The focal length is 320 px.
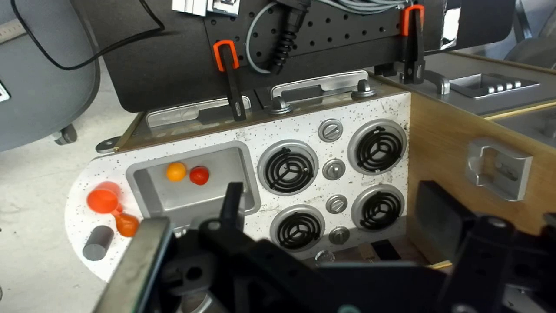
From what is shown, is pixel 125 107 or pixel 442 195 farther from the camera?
pixel 125 107

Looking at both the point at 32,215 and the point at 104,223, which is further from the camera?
the point at 32,215

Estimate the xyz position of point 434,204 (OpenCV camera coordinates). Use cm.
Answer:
(7.1, 2.2, 14.4)

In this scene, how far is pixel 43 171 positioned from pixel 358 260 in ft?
3.728

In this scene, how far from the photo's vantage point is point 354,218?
2.491ft

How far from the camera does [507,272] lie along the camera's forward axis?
0.084 m

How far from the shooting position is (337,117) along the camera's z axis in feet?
2.119

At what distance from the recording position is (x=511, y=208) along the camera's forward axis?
18.39 inches

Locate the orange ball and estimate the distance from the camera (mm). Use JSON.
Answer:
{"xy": [176, 171], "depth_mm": 661}

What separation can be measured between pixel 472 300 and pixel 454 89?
0.650 m

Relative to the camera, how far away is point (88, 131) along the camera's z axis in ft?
3.686

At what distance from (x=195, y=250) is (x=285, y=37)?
0.393 meters

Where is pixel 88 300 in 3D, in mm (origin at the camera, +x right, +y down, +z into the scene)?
(-865, 659, 1461)

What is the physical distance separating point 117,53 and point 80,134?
84.7cm

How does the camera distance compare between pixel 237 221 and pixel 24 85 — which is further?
pixel 24 85

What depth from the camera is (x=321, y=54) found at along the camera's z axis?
19.15 inches

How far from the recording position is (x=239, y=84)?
477 millimetres

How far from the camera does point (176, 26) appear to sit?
0.428 meters
